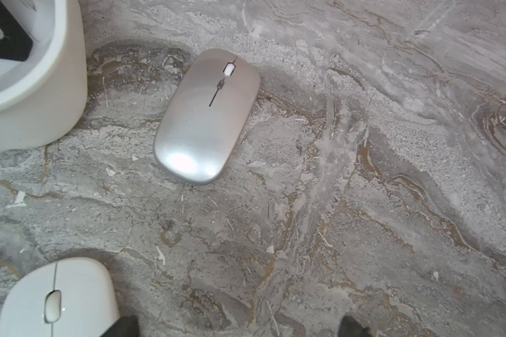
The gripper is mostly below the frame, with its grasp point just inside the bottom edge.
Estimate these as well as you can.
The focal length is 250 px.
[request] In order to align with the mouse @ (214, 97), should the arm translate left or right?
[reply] Left.
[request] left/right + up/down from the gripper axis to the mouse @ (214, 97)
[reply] Left 2.0 centimeters, up 6.1 centimeters.
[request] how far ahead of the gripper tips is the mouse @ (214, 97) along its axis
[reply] 13.3 centimeters.
